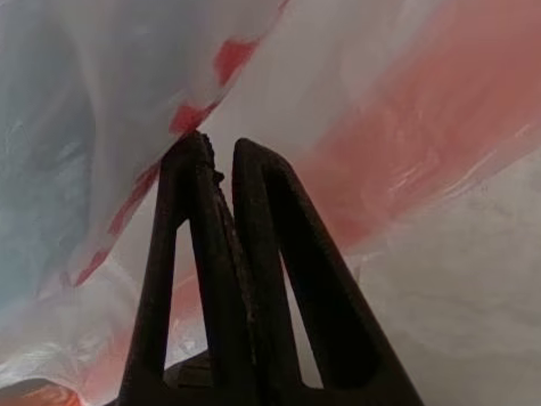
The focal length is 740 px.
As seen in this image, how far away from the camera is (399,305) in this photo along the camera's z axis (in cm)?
50.5

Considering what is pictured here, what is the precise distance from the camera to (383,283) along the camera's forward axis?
1.618 ft

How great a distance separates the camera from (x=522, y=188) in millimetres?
446

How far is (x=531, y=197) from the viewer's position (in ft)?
1.478

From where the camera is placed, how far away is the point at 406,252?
47.9 centimetres

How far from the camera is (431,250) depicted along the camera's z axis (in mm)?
477

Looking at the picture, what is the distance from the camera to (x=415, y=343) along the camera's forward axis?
526mm
